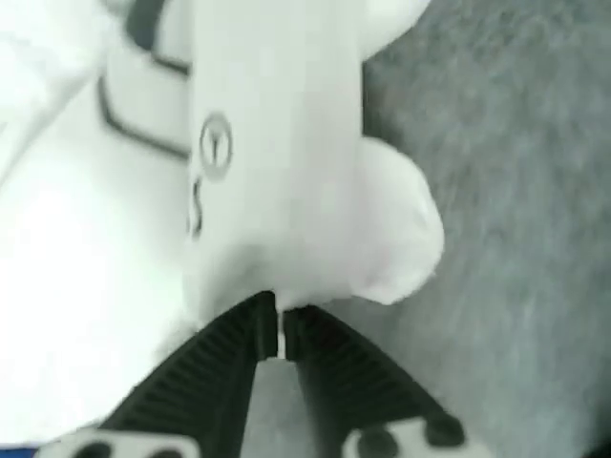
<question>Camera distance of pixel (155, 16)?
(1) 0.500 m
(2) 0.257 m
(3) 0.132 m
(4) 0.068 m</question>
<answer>(3)</answer>
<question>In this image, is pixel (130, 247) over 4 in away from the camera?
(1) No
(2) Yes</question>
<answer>(2)</answer>
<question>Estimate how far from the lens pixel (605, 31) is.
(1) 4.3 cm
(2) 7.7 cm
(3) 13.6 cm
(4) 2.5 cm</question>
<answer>(3)</answer>
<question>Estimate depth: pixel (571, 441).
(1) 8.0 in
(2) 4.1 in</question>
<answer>(1)</answer>
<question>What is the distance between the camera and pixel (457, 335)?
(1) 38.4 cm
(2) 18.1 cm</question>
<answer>(2)</answer>
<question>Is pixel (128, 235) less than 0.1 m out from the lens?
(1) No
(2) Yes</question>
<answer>(1)</answer>
